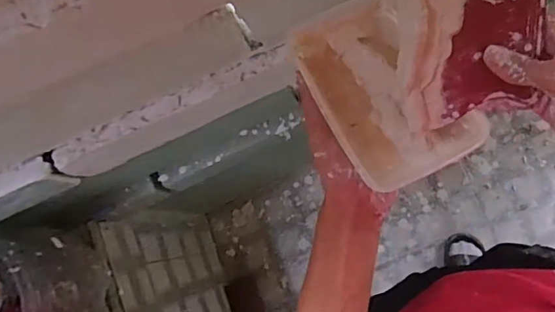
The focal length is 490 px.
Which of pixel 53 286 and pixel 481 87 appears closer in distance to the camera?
pixel 481 87

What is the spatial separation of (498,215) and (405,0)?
115.4 cm

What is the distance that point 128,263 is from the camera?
106.8 cm

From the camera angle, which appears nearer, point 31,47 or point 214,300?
point 31,47

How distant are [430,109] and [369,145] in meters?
0.065

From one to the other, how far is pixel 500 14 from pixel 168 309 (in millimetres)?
983

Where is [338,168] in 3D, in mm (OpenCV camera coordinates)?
(53, 9, 405)

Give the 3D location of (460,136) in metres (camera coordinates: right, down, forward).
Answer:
(0.157, -0.016, 0.397)

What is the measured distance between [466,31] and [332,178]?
0.524ft

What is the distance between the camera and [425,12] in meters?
0.325

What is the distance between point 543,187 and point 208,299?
3.043 feet

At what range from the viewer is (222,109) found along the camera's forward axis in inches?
29.59

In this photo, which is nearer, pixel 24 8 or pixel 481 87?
pixel 481 87

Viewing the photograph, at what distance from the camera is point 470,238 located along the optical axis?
1.304 metres

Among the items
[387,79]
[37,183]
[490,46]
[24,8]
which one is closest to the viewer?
[490,46]

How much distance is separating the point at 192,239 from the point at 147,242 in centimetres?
19.1

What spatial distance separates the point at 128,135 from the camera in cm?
74.2

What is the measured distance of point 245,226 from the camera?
1478 millimetres

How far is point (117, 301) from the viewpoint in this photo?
0.977 m

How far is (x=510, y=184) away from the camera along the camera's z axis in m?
1.298

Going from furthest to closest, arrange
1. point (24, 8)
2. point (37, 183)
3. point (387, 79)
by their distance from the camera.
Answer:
point (37, 183) → point (24, 8) → point (387, 79)

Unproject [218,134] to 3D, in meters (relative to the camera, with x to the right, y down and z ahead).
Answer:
(-0.101, -0.045, 0.968)

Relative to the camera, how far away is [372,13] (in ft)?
1.396
